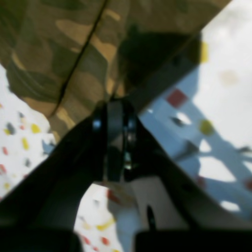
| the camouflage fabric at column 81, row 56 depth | 139 millimeters |
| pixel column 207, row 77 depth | 113 millimeters |
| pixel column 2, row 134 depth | 205 millimeters |
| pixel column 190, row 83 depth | 118 millimeters |
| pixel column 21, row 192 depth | 59 millimeters |
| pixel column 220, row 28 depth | 103 millimeters |
